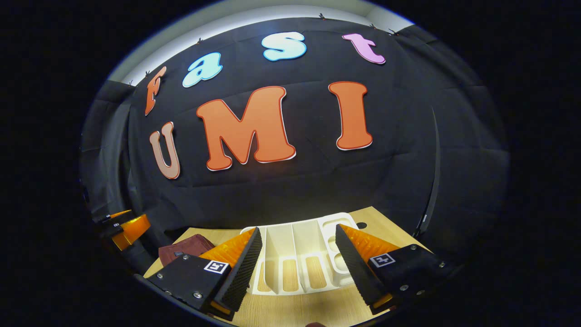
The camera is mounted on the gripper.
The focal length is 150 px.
The surface at 193,220 appears at a camera distance of 642 millimetres.
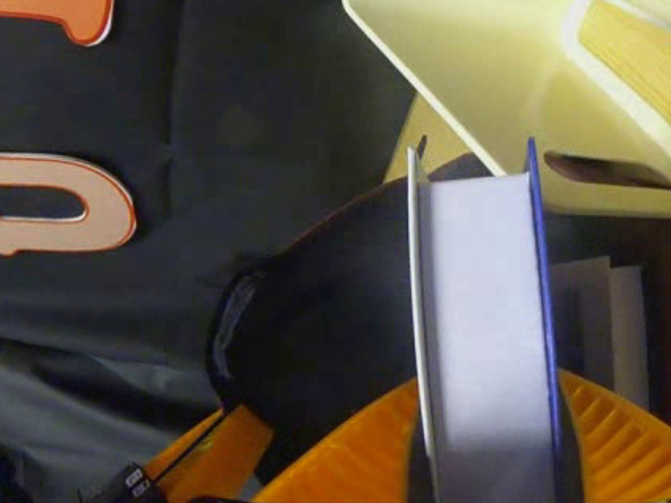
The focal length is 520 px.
The surface at 334,446 appears at a camera distance of 118 millimetres.
